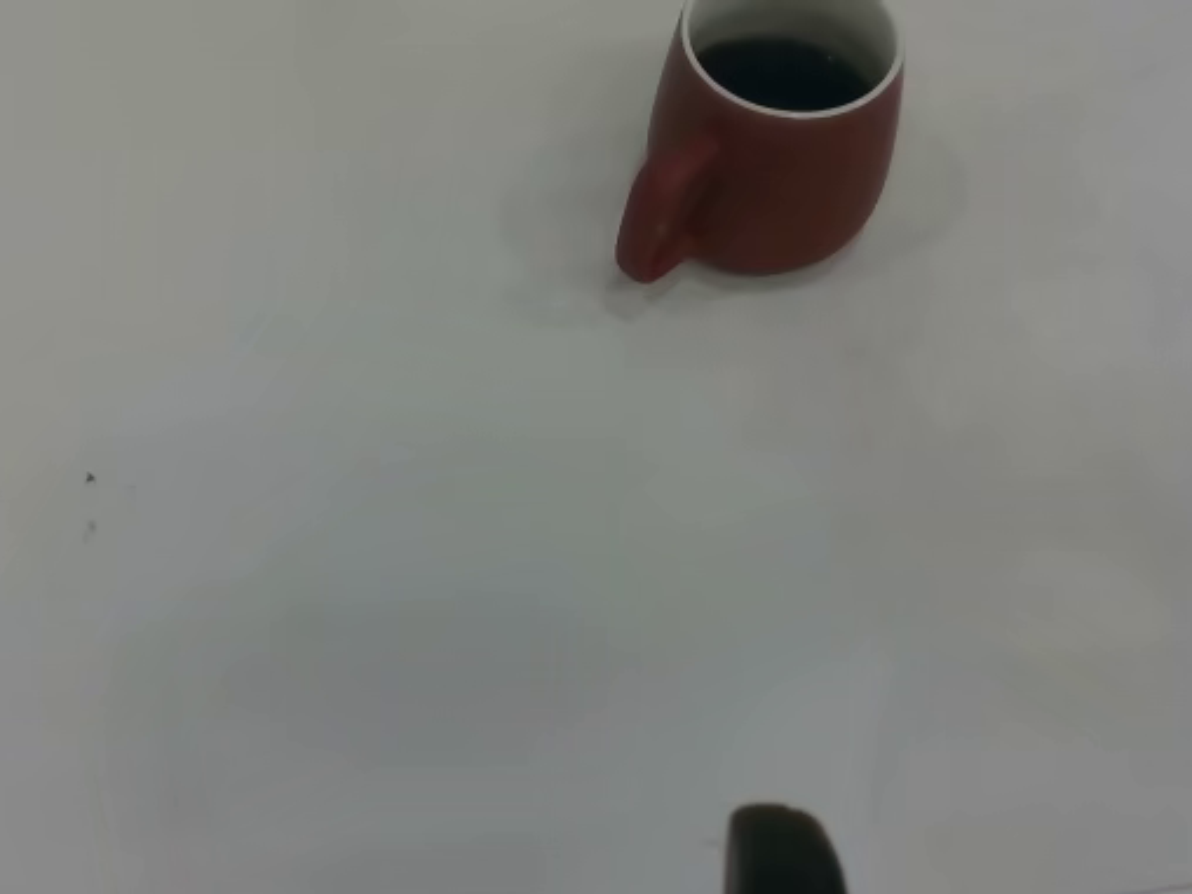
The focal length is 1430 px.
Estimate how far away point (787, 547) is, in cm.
52.1
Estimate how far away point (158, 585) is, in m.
0.521
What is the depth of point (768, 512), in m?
0.527
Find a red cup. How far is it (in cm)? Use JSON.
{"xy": [780, 141], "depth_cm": 49.3}
